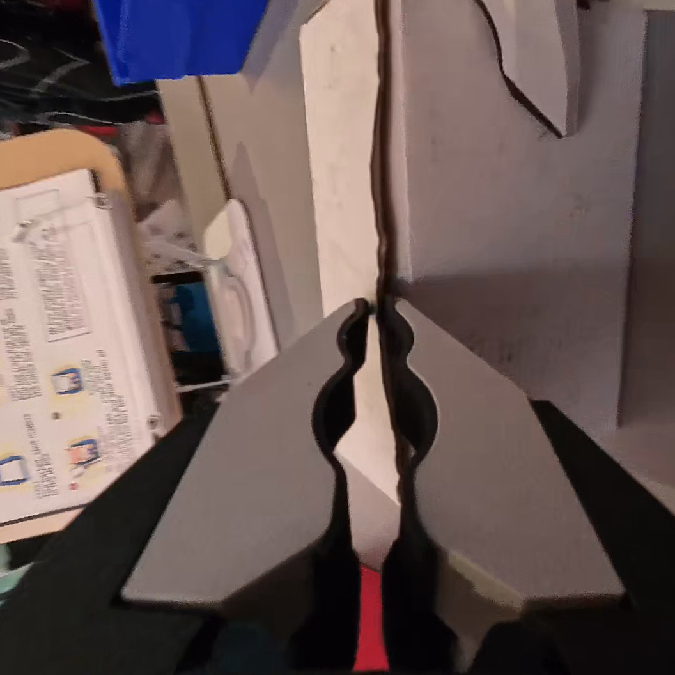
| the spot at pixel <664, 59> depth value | 0.168 m |
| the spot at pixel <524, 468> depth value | 0.079 m |
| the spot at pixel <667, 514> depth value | 0.070 m |
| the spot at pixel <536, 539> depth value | 0.068 m |
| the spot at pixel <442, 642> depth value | 0.234 m |
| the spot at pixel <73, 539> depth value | 0.073 m |
